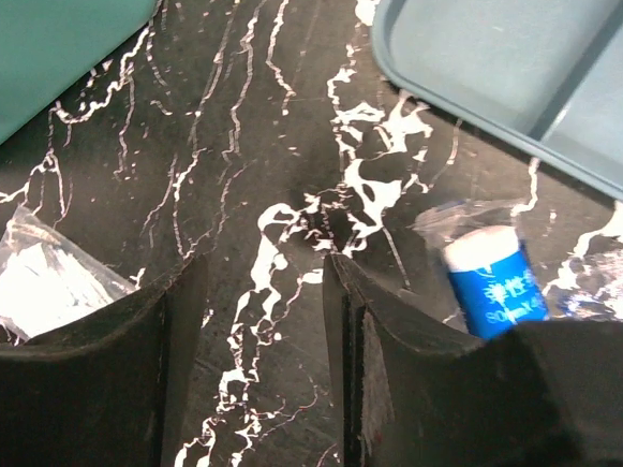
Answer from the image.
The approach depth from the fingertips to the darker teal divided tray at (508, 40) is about 78 millimeters.
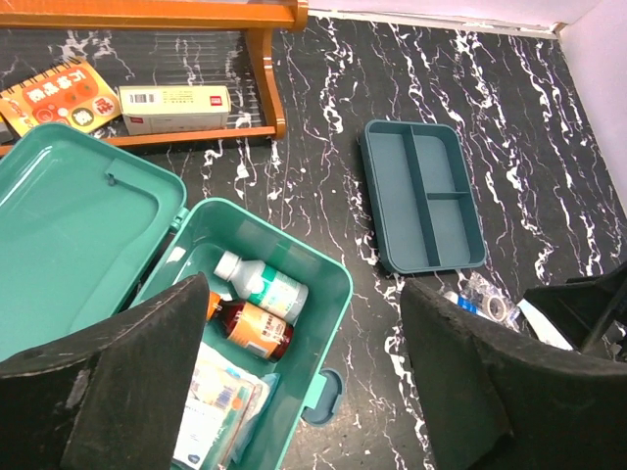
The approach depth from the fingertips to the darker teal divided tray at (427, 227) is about 266 millimeters.
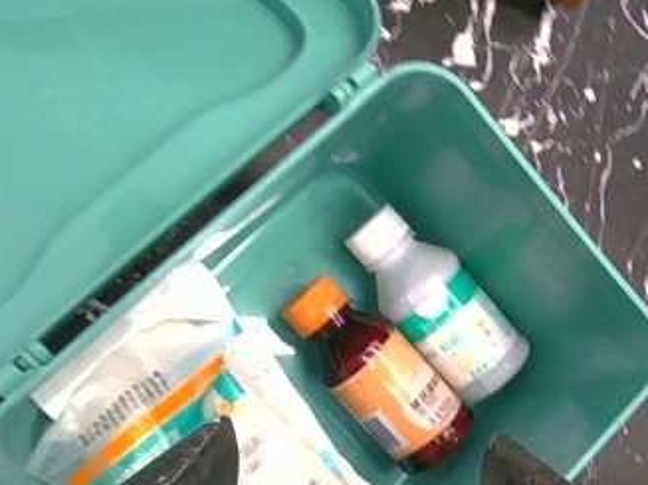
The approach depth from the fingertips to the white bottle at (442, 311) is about 163 millimeters.
